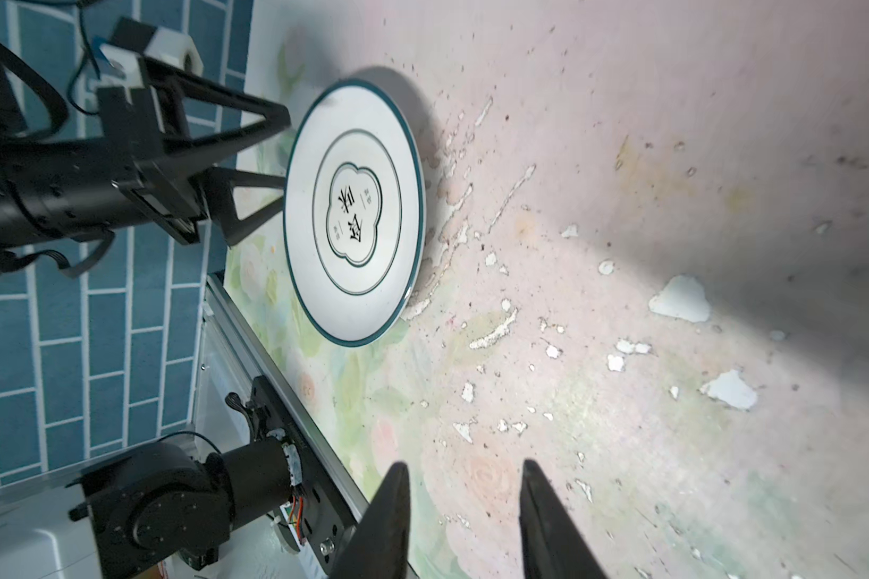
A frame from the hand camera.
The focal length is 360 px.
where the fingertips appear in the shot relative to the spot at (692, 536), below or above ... Above
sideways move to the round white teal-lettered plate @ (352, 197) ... Left: 8.0cm
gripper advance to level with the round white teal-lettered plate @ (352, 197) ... 20.8cm
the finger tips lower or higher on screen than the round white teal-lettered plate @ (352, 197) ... Lower
